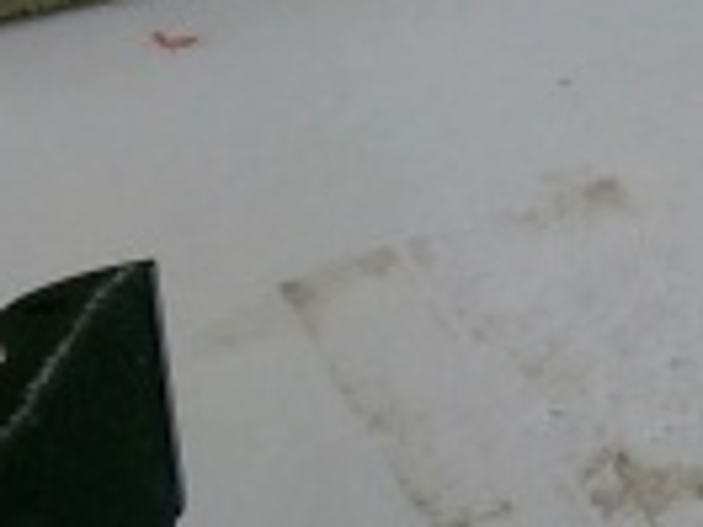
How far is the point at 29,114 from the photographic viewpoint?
0.273 metres

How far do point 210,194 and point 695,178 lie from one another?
103 mm

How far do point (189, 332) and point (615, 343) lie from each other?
0.079 meters

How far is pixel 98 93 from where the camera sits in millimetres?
278

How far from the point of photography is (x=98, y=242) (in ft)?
0.786

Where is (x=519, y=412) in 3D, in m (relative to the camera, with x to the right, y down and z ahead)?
(0.030, 0.026, 0.200)

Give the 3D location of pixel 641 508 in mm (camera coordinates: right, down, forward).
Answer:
(48, 40, 184)

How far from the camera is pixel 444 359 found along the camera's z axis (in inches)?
8.30

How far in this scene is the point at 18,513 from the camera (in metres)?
0.083

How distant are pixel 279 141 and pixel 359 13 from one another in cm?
5.5

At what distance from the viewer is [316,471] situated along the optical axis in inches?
7.61

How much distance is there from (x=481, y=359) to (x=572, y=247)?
3.6 centimetres

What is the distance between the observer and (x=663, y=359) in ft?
0.682

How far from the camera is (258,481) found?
7.58 inches

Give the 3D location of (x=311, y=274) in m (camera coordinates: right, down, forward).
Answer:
(-0.007, 0.003, 0.230)

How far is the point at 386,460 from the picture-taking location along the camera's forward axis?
0.194m
